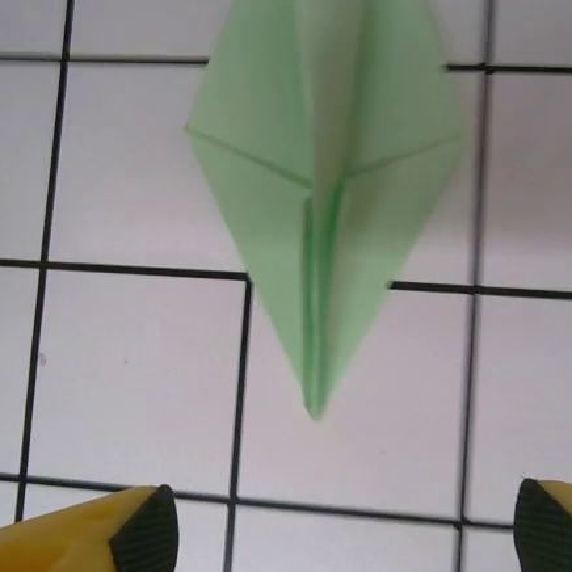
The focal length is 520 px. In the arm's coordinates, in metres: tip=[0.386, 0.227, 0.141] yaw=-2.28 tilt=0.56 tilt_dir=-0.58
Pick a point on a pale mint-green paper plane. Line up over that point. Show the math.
Pale mint-green paper plane: at (324, 127)
Spot straight below the gripper: (368, 428)
Error right in the picture ≈ -0.016 m
Error up in the picture ≈ 0.135 m
Picture right, in the arm's axes = (cos(yaw), sin(yaw)) = (cos(-2.28), sin(-2.28)) = (-0.651, -0.759)
Picture up, in the arm's axes = (-sin(yaw), cos(yaw)) = (0.759, -0.651)
Move = error right * picture right + error up * picture up = -0.016 * (-0.651, -0.759) + 0.135 * (0.759, -0.651) = (0.113, -0.076) m
Target = tip + move = (0.386, 0.227) + (0.113, -0.076) = (0.499, 0.151) m
Distance to move = sqrt(0.113^2 + (-0.076)^2) = 0.136 m
Already lined up (within 0.02 m)? 0.136 >= 0.02, so no
